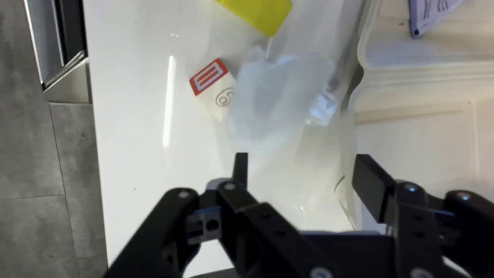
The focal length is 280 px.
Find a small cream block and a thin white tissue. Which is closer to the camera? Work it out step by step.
Small cream block: at (211, 87), depth ≈ 21.9 cm
Thin white tissue: at (269, 96), depth ≈ 24.7 cm
Compare the depths: 21.9 < 24.7
Answer: small cream block
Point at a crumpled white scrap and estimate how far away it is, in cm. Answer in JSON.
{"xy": [323, 109], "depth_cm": 27.8}
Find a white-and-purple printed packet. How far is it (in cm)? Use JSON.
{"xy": [426, 15], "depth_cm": 25.6}
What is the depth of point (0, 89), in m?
0.909
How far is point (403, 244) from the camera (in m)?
0.081
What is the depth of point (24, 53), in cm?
88.2
